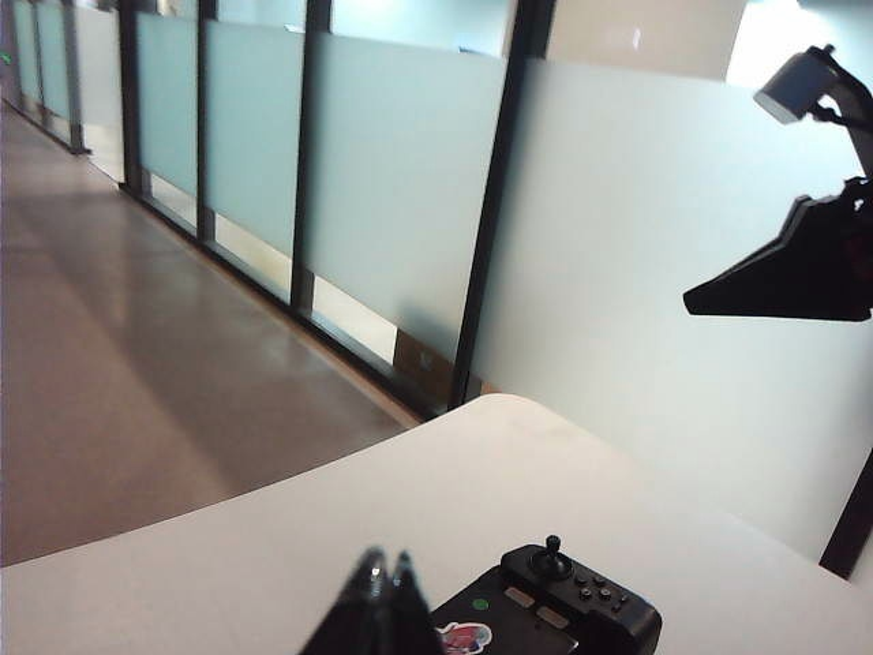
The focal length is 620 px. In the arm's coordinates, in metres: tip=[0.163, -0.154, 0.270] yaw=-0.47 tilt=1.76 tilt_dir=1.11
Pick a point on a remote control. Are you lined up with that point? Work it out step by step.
Remote control: pixel (559, 621)
Spot straight below the gripper: below the picture
Error right in the picture ≈ 0.101 m
Error up in the picture ≈ 0.231 m
Picture right, in the arm's axes = (cos(yaw), sin(yaw)) = (cos(-0.47), sin(-0.47)) = (0.892, -0.453)
Picture up, in the arm's axes = (-sin(yaw), cos(yaw)) = (0.453, 0.892)
Move = error right · picture right + error up · picture up = 0.101 · (0.892, -0.453) + 0.231 · (0.453, 0.892) = (0.195, 0.160) m
New position = tip + move = (0.163, -0.154) + (0.195, 0.160) = (0.358, 0.006) m
Length of the move = √(0.195² + 0.160²) = 0.252 m
Lined up (within 0.02 m)? 0.252 ≥ 0.02, so no
